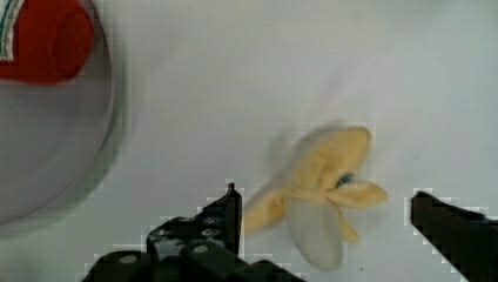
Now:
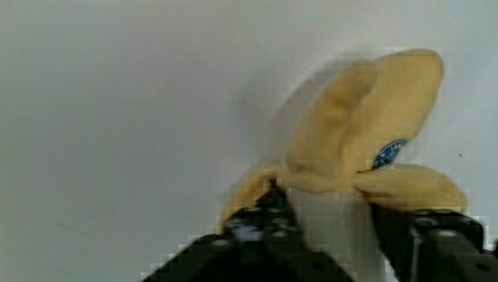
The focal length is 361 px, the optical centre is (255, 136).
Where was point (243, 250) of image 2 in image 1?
on the gripper
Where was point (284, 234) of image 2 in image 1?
on the gripper
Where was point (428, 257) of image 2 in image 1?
on the gripper
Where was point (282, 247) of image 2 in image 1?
on the gripper
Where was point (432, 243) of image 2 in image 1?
on the gripper
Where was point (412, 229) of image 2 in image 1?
on the gripper
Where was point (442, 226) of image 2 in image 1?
on the gripper
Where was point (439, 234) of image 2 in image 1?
on the gripper
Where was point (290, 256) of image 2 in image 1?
on the gripper
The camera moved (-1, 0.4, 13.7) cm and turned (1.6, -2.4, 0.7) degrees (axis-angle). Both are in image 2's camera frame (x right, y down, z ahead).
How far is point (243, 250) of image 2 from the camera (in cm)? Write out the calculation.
In image 1: it moves with the camera, so can't triangulate
Depth by eye ≈ 11.1 cm
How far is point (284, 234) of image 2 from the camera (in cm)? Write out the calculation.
In image 1: it moves with the camera, so can't triangulate
Depth by eye ≈ 11.3 cm
